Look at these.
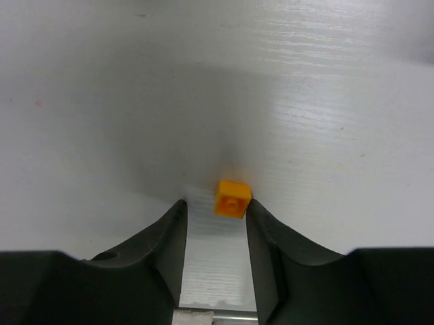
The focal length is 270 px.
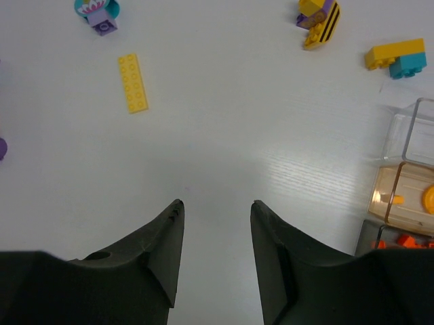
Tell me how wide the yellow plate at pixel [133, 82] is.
3.2 centimetres.
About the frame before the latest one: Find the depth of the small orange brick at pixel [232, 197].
13.5 centimetres.
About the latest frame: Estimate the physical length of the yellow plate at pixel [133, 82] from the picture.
9.6 centimetres.
